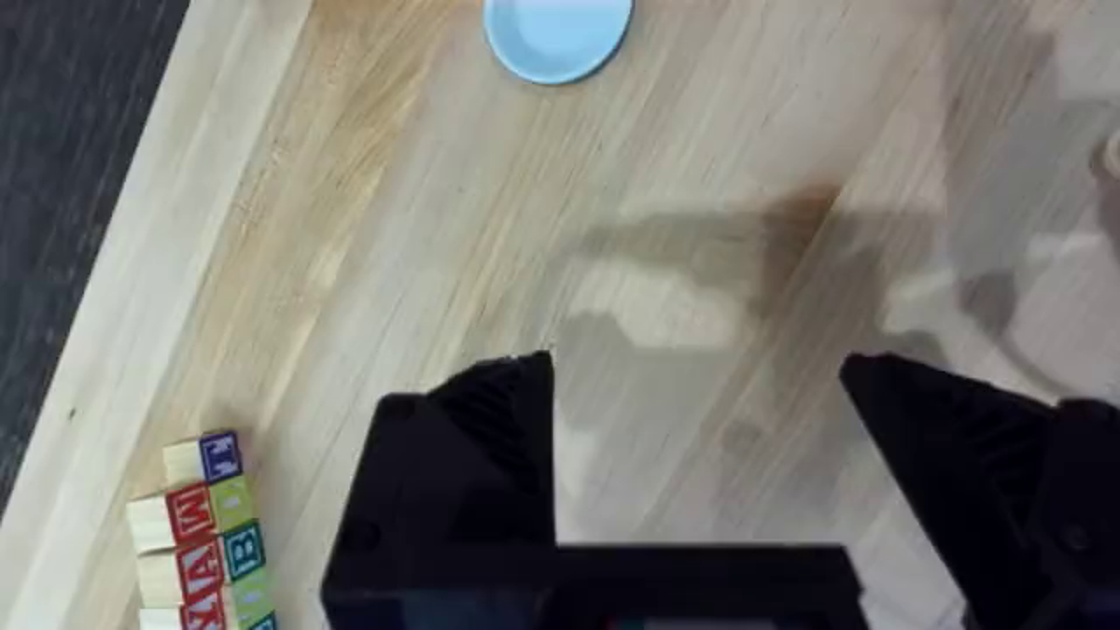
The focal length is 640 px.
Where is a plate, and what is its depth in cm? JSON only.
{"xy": [559, 32], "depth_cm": 33.6}
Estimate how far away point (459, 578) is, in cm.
11.1
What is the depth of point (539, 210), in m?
0.35
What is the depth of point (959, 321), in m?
0.29
